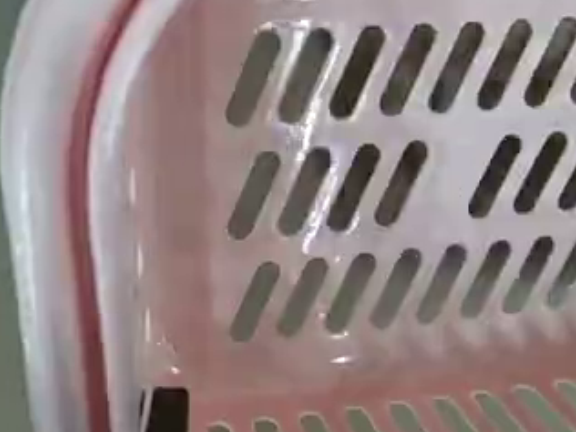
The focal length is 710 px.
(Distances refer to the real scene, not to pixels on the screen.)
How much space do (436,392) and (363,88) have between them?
12.8 cm

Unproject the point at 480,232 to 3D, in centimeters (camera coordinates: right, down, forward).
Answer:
(8.1, 0.6, 32.0)

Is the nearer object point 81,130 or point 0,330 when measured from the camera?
point 81,130

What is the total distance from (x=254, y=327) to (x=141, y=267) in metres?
0.10

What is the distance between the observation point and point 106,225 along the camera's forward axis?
3.44 inches

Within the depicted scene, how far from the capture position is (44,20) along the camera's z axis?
7.8 centimetres

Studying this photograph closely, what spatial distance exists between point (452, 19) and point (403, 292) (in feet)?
0.39

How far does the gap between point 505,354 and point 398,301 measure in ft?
0.17

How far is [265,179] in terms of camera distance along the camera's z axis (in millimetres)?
292

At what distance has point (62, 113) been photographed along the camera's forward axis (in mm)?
80

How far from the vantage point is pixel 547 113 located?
299 mm

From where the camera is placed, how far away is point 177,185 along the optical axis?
0.26 m

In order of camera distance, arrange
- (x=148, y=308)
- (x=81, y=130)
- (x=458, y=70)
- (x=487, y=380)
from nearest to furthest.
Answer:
(x=81, y=130) → (x=148, y=308) → (x=458, y=70) → (x=487, y=380)

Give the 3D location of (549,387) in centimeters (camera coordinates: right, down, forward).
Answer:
(10.6, 7.0, 31.2)

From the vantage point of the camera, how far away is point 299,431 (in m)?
0.27

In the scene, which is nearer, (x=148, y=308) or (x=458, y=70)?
(x=148, y=308)

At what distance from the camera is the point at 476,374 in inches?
12.44

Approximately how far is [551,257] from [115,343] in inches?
10.76

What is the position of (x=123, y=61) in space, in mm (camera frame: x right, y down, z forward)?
(-19, -18, 80)

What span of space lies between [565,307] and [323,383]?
0.12m

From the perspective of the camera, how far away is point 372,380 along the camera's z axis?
1.010 feet

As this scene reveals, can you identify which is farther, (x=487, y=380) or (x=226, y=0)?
(x=487, y=380)

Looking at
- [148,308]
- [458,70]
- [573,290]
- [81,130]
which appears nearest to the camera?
[81,130]
